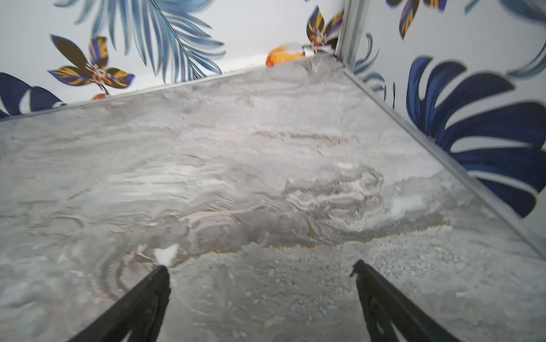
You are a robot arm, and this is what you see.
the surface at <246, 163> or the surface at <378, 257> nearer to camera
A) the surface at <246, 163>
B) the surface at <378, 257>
B) the surface at <378, 257>
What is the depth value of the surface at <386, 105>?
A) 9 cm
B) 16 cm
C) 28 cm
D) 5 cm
C) 28 cm
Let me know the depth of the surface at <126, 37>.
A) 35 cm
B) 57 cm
A) 35 cm
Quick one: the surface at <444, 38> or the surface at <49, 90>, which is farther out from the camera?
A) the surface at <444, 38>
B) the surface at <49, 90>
B) the surface at <49, 90>
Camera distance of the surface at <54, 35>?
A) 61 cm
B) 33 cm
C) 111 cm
B) 33 cm
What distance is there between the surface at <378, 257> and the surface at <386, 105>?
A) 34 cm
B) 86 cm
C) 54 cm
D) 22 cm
D) 22 cm
